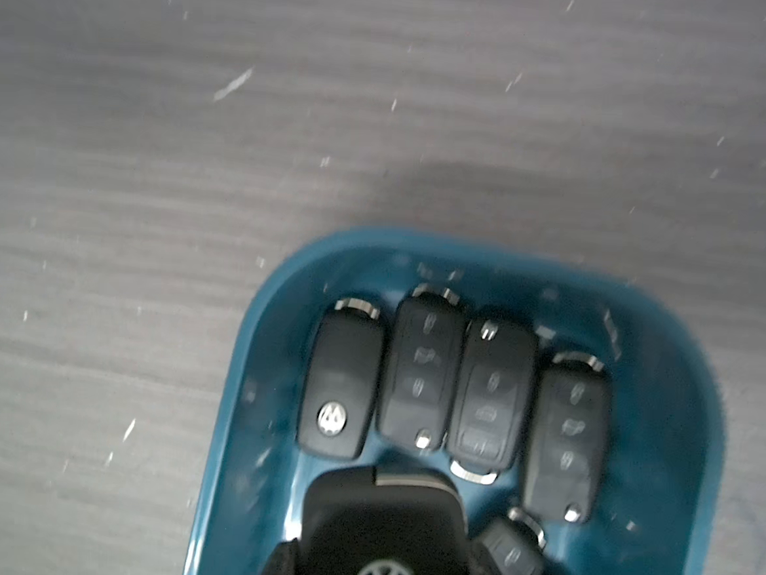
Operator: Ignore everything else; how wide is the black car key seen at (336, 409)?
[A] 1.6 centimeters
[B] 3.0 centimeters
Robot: B
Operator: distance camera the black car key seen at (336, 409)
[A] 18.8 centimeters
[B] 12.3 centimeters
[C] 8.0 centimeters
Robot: A
